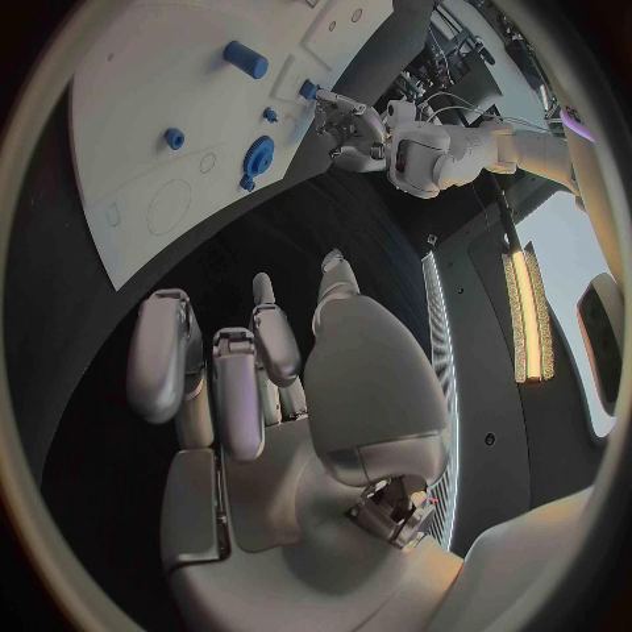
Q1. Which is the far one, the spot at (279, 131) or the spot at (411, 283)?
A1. My answer is the spot at (411, 283).

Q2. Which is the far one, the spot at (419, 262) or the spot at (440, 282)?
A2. My answer is the spot at (419, 262).

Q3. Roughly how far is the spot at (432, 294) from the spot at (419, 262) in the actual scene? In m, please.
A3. Looks like 0.58 m.

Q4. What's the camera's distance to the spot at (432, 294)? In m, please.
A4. I'd estimate 1.84 m.

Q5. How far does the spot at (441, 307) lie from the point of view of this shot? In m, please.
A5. It's 1.61 m away.

